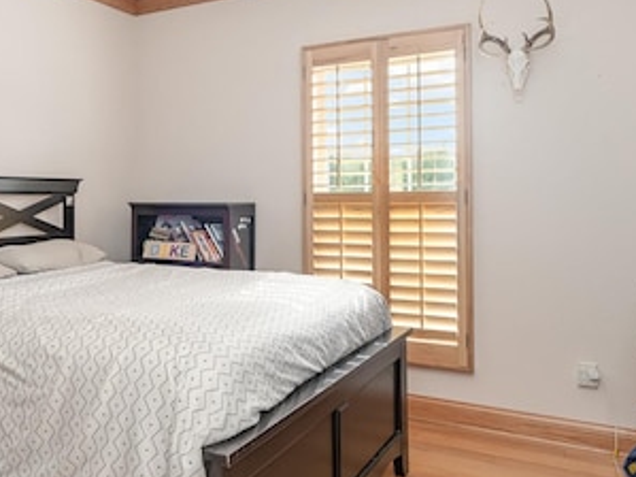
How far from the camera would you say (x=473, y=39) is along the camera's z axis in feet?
11.6

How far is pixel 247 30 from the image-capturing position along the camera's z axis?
4.09 metres

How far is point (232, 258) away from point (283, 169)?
2.13 feet

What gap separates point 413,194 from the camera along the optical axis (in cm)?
367

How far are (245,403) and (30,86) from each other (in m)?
2.77

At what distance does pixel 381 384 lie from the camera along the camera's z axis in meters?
2.68

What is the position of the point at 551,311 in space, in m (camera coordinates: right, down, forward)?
(1.16, 0.37, 3.47)

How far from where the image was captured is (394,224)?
147 inches

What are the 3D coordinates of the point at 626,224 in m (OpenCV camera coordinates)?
(1.45, -0.07, 3.32)

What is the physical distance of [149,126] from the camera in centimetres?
446

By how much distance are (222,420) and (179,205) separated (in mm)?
2576

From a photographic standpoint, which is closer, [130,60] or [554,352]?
[554,352]

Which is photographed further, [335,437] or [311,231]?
[311,231]

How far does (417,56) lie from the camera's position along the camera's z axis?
3.64 m

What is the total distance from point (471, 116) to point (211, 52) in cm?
177

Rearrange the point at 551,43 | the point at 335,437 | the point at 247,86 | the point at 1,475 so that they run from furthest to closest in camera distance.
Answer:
the point at 247,86 → the point at 551,43 → the point at 335,437 → the point at 1,475

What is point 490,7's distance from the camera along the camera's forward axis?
11.5 feet

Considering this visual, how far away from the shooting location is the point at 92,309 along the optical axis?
2.12m

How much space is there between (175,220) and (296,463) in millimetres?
2503

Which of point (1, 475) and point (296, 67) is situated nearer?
point (1, 475)

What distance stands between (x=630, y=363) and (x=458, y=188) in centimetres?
116

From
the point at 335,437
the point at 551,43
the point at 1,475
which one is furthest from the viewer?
the point at 551,43

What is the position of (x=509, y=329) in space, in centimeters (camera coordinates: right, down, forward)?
(97, 47, 354)
